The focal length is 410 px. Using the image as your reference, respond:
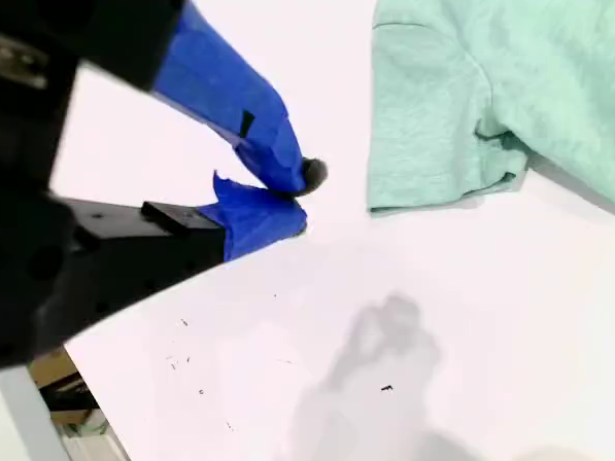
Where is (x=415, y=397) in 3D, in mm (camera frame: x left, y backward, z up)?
(-42, -153, -64)

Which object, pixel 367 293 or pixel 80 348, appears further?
pixel 80 348

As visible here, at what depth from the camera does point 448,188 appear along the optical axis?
0.154m

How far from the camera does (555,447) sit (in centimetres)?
12.4

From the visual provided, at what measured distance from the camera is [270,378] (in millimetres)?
197

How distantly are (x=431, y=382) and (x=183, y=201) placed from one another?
17.8 cm

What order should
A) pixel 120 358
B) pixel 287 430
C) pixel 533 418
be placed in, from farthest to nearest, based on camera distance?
pixel 120 358 > pixel 287 430 > pixel 533 418

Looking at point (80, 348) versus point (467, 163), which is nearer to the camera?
point (467, 163)

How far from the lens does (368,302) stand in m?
0.171

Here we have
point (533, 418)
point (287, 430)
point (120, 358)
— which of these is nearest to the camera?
point (533, 418)

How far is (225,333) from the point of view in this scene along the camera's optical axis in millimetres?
222

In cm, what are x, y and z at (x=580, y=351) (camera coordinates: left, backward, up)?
(-8.6, -12.4, -3.8)

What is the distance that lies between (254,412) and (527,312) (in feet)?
0.443

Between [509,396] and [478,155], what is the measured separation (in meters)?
0.085

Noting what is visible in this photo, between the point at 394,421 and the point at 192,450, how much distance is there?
0.413 ft

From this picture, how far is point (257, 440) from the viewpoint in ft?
0.638

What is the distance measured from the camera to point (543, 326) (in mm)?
131

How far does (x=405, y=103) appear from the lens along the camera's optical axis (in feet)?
0.556

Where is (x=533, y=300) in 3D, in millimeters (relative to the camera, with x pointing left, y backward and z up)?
(-76, -134, -24)

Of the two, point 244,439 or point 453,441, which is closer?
point 453,441

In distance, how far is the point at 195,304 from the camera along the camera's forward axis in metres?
0.241

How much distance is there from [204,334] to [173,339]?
29mm
